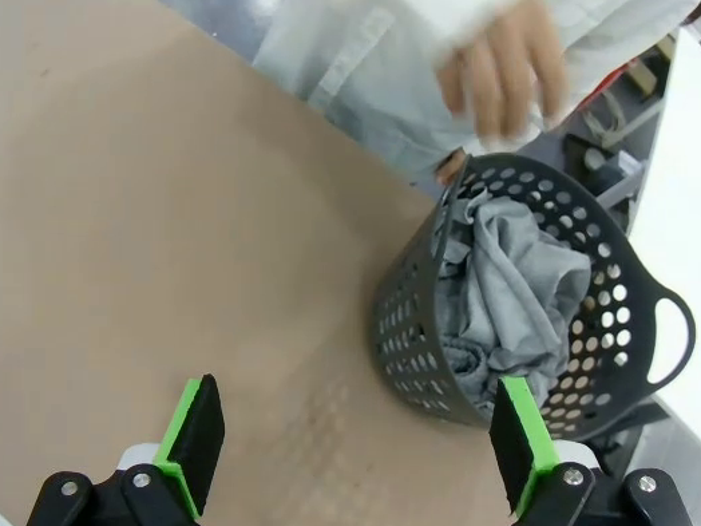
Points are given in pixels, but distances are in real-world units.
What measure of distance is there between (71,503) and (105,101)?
552 millimetres

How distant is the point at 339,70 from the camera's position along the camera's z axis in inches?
22.33

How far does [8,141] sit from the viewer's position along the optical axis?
1.509 feet

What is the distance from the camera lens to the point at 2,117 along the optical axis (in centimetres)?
46.4

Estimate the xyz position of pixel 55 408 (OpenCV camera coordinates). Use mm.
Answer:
(-292, 144, 403)

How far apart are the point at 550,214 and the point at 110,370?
18.24 inches

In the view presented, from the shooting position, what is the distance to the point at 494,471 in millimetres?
517

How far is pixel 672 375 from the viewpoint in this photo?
34.3 centimetres

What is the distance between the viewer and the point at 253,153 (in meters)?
0.55

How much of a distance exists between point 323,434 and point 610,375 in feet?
0.96

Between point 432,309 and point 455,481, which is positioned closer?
point 432,309

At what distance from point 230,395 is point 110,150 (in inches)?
11.95

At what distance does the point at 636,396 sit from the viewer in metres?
0.37

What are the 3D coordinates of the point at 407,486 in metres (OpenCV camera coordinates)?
(0.060, 0.242, 0.484)

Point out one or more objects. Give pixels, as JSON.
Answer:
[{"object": "mesh wall", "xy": [406, 321]}]

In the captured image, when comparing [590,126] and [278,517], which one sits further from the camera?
[590,126]

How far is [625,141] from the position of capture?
2.13 m

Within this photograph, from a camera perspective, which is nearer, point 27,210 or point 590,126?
point 27,210
